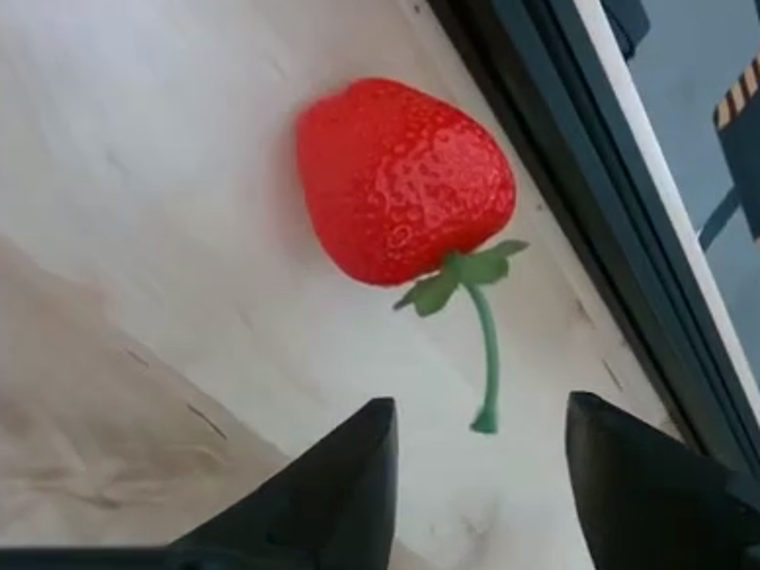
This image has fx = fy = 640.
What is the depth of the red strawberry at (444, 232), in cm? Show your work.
Physical size ≈ 3.2 cm
Endpoints: (382, 284), (513, 176)
Size in the image = sqrt((513 - 382)^2 + (284 - 176)^2) = 170 px
Distance = focal length * physical size / size in the image = 640 * 3.2 / 170 = 12.0 cm
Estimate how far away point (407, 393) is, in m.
0.164
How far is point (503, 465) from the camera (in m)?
0.192
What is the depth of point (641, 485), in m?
0.077
